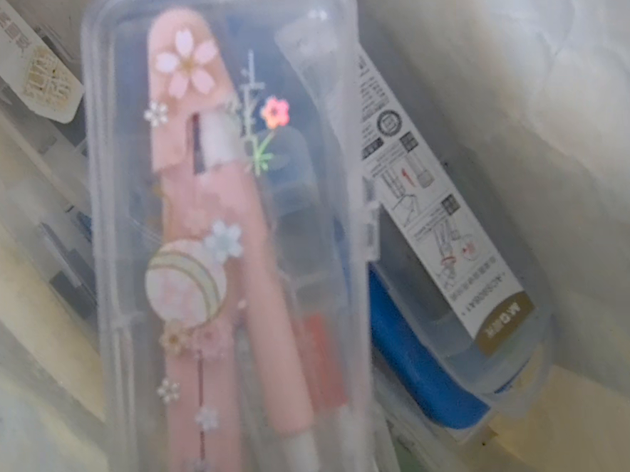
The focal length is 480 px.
Guess how far the surface at (481, 268) is from the lens.
roughly 15.1 cm
What depth would a depth sensor at the camera report for the surface at (504, 245)?
roughly 15.7 cm
depth of the surface at (395, 338)
roughly 15.5 cm
Give the depth of the surface at (446, 241) relative to the camera.
roughly 14.9 cm
